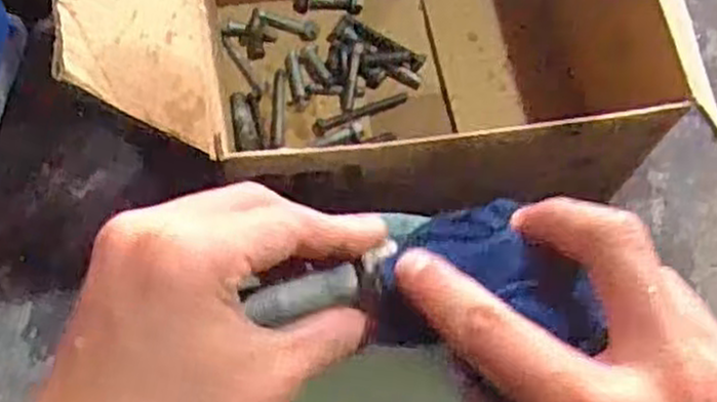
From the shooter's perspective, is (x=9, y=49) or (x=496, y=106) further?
(x=496, y=106)

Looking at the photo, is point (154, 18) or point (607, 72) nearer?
point (154, 18)

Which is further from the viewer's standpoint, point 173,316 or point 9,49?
point 9,49

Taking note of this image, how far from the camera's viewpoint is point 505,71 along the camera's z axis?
2.980 ft

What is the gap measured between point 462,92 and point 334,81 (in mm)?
140

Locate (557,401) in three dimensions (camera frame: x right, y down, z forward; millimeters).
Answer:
(53, 54, 217)

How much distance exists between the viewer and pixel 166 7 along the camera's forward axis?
2.124ft

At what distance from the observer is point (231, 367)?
24.8 cm

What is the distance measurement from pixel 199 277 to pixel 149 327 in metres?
0.02

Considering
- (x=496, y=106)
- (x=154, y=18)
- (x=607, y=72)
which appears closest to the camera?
(x=154, y=18)

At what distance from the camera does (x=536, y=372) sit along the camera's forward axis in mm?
223

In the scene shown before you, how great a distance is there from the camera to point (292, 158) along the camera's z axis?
65.1 cm

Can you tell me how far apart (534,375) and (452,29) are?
0.75 meters

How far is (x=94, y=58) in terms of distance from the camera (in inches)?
21.39

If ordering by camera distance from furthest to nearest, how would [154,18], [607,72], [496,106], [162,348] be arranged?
[496,106]
[607,72]
[154,18]
[162,348]

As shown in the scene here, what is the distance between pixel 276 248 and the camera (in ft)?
0.84

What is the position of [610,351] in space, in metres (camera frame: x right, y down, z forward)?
(0.072, 0.043, 0.231)

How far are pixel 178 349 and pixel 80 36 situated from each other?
0.36 metres

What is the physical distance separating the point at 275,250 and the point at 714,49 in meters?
0.86

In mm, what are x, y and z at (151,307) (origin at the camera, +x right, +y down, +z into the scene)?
(-60, 31, 235)

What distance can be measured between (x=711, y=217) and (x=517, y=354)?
72.0 cm

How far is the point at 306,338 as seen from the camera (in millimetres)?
268

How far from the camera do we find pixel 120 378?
0.763 feet
